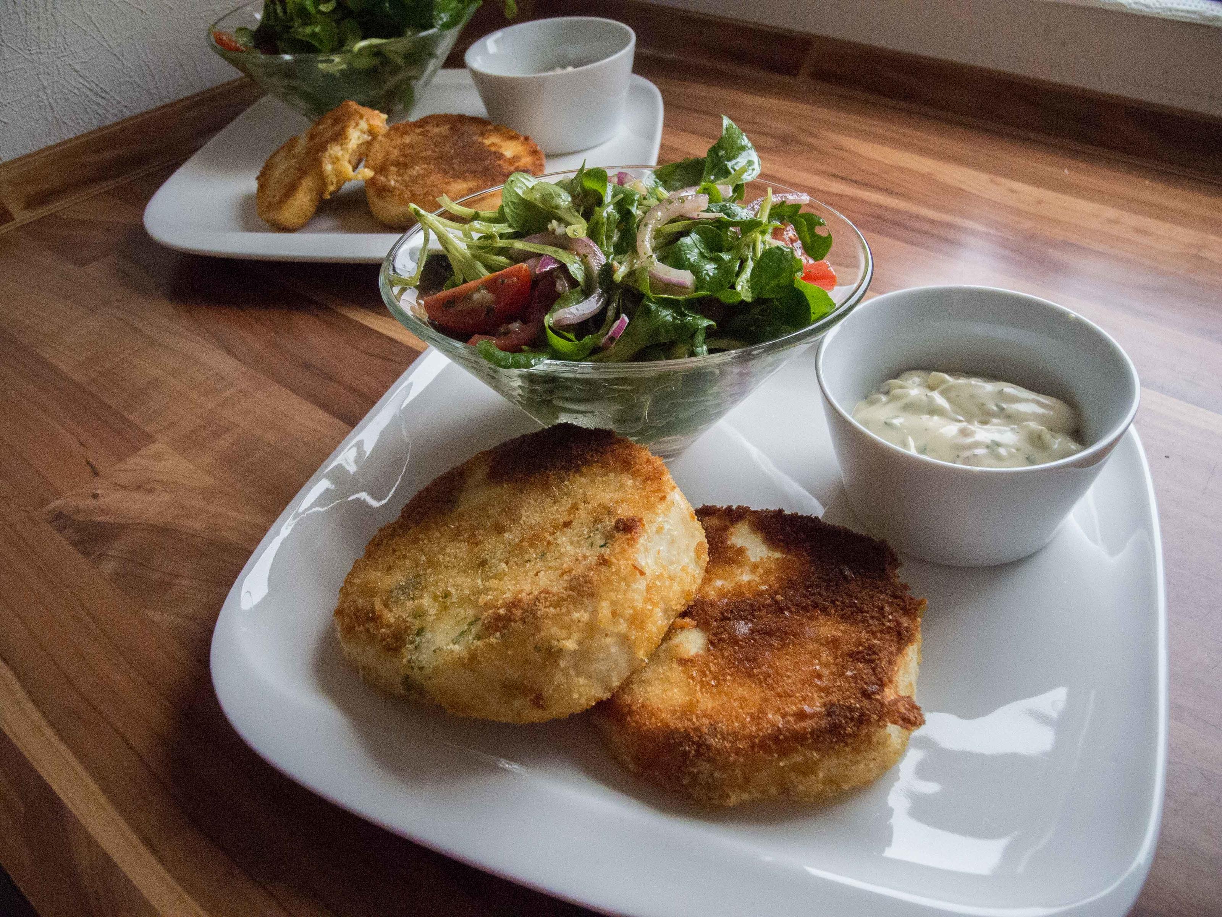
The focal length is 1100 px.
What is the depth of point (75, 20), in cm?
56.3
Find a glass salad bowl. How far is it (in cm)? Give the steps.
Pixel: (636, 386)
Edge pixels: (412, 331), (852, 310)
Span in pixels = √((852 − 412)² + (331 − 310)²) = 441 px
True span ≈ 12.9 cm
Depth = focal length × true span ÷ span in pixels = 1100 × 12.9 ÷ 441 = 32.2 cm
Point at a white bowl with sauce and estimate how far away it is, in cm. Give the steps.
Pixel: (993, 352)
Edge pixels: (836, 452), (1137, 374)
Span in pixels = √((1137 − 836)² + (452 − 374)²) = 311 px
True span ≈ 8.7 cm
Depth = focal length × true span ÷ span in pixels = 1100 × 8.7 ÷ 311 = 30.8 cm
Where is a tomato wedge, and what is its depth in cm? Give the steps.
Pixel: (482, 302)
Edge pixels: (430, 319), (529, 285)
Span in pixels = √((529 − 430)² + (319 − 285)²) = 105 px
True span ≈ 3.1 cm
Depth = focal length × true span ÷ span in pixels = 1100 × 3.1 ÷ 105 = 32.5 cm
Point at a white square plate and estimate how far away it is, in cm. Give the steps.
Pixel: (342, 217)
Edge pixels: (144, 220), (661, 117)
Span in pixels = √((661 − 144)² + (220 − 117)²) = 527 px
True span ≈ 25.0 cm
Depth = focal length × true span ÷ span in pixels = 1100 × 25.0 ÷ 527 = 52.2 cm
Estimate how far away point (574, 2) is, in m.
0.72
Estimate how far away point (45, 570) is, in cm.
34.7
